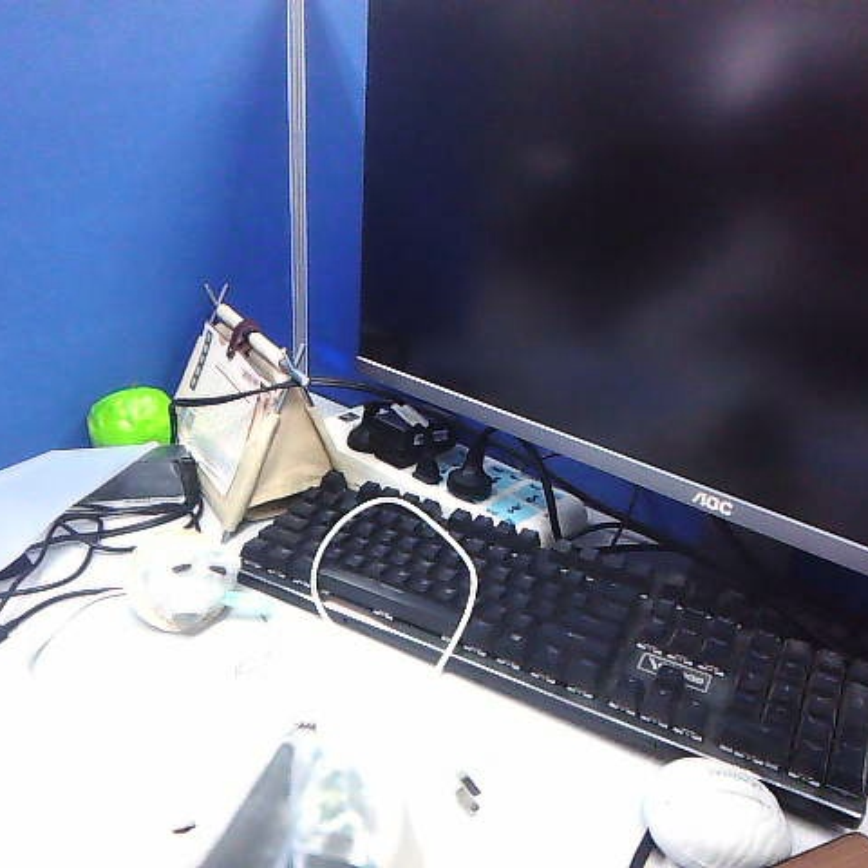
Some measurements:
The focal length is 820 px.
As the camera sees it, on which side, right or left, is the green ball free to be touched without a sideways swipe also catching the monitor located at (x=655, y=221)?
left
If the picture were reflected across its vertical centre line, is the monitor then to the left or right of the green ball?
left
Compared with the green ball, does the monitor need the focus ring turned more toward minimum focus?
yes
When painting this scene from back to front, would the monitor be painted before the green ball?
no
